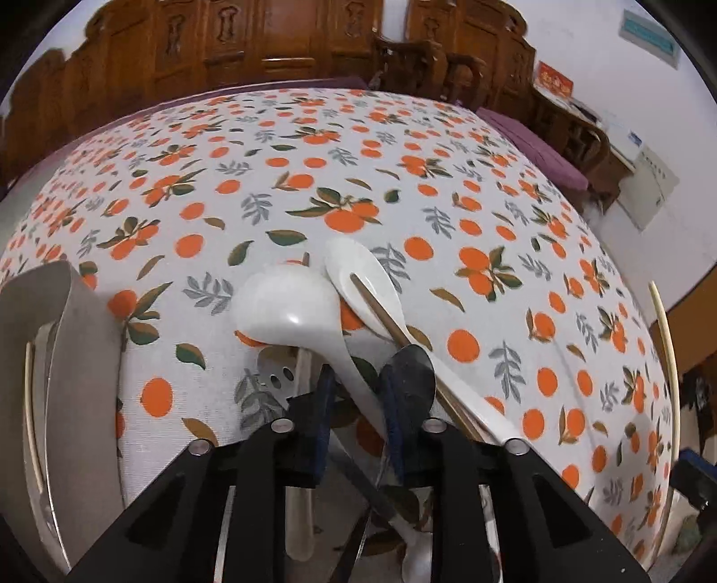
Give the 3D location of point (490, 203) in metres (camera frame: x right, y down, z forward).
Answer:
(0.131, -0.101, 0.239)

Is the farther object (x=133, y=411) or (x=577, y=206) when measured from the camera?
(x=577, y=206)

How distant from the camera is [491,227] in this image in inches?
8.52

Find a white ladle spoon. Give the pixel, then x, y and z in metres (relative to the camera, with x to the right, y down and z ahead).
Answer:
(291,310), at (-0.029, 0.002, 0.119)

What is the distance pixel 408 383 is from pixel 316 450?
0.172 ft

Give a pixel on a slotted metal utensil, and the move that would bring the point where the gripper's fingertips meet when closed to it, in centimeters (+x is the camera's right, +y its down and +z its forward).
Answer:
(274, 377), offset (-4.0, 0.0, -0.5)

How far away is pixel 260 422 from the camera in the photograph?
11.3cm

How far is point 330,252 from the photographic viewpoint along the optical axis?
16.7 centimetres

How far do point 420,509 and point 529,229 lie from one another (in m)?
0.256

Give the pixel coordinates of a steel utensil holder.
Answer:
(85, 354)

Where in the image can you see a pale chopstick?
(29, 404)

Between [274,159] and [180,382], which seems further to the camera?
[274,159]

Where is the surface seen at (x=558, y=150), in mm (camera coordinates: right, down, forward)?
(882, -680, 826)

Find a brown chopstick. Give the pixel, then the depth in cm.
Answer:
(386, 314), 14.8 cm

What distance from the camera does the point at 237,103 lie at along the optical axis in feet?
1.036

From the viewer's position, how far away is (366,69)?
30.70 inches

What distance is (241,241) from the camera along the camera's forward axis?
16.7 centimetres

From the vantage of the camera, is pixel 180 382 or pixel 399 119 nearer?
pixel 180 382

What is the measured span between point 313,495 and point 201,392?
2.83 inches

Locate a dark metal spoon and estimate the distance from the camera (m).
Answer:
[412, 372], 0.118 m

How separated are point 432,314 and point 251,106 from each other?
0.392 m

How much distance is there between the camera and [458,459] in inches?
2.40

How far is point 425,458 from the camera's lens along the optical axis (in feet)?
0.215
